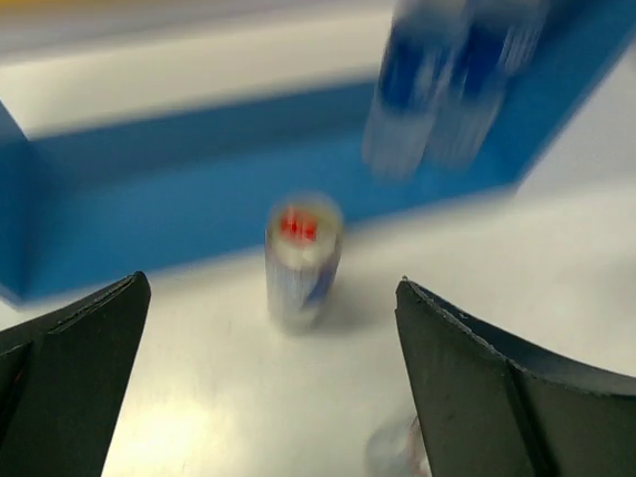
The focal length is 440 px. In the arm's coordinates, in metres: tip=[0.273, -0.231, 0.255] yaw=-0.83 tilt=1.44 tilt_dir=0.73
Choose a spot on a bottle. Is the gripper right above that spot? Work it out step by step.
Bottle: pixel (431, 23)
Going straight down, the gripper lands at: (262, 415)
Offset right in the image ≈ 0.112 m
Offset up in the image ≈ 0.238 m
Image right, in the arm's axes = (cos(yaw), sin(yaw)) = (cos(-0.83), sin(-0.83)) = (0.675, -0.738)
Image up, in the arm's axes = (-sin(yaw), cos(yaw)) = (0.738, 0.675)
Move = offset right · image right + offset up · image up = 0.112 · (0.675, -0.738) + 0.238 · (0.738, 0.675) = (0.251, 0.078) m
Goal = tip + move = (0.273, -0.231) + (0.251, 0.078) = (0.524, -0.153) m
Length of the move = √(0.251² + 0.078²) = 0.263 m
Lined up (within 0.02 m)? 0.263 ≥ 0.02, so no
